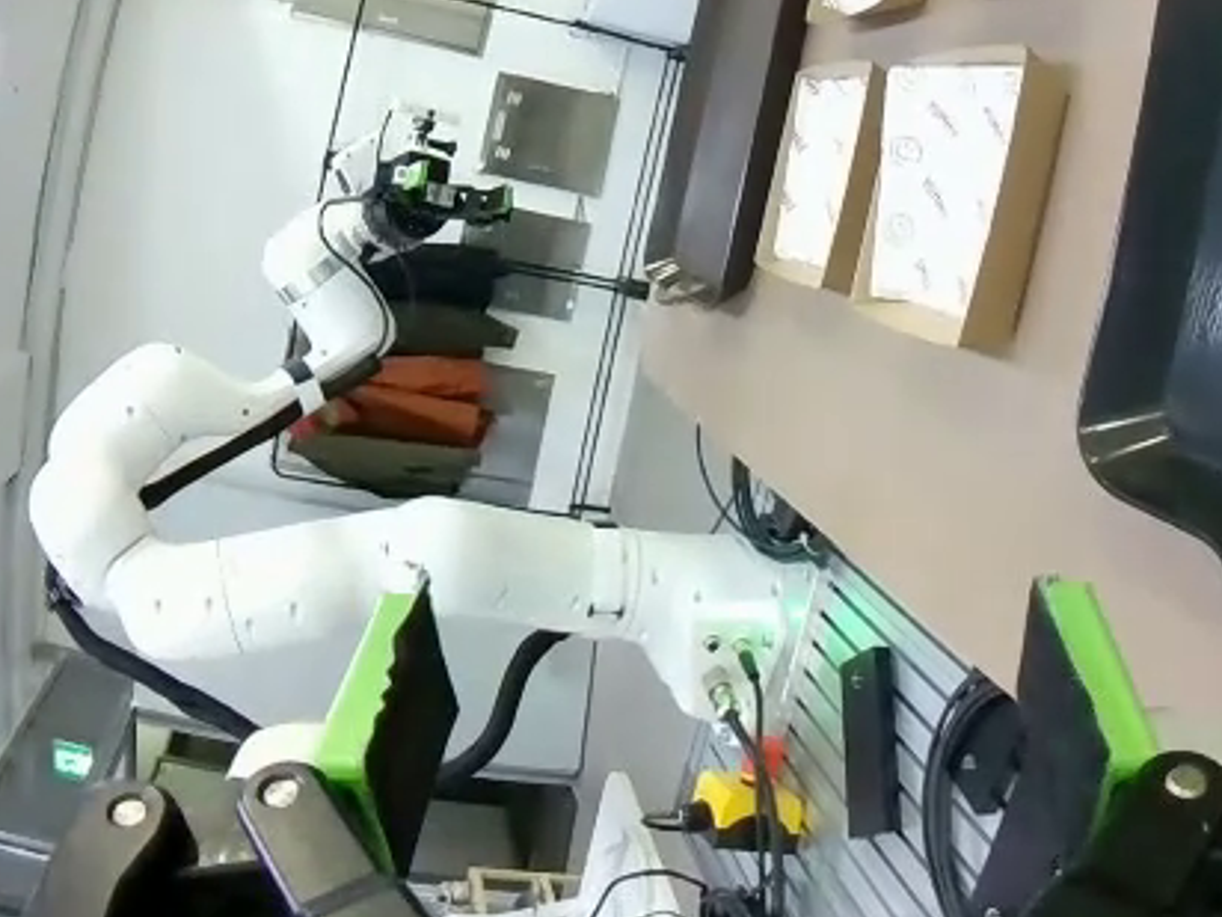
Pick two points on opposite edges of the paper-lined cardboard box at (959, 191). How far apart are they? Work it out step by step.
Real size ≈ 15.1 cm
Opposite edges: (936, 341), (982, 47)
Apparent size = √((982 − 936)² + (341 − 47)²) = 298 px
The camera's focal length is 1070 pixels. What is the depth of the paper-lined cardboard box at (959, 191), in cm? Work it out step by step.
Depth = focal length × real size / apparent size = 1070 × 15.1 / 298 = 54.2 cm
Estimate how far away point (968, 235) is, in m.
0.506
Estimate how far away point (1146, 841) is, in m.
0.082
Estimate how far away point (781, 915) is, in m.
0.855
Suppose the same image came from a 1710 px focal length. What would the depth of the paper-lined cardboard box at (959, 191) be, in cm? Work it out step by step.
Depth = focal length × real size / apparent size = 1710 × 15.1 / 298 = 86.6 cm
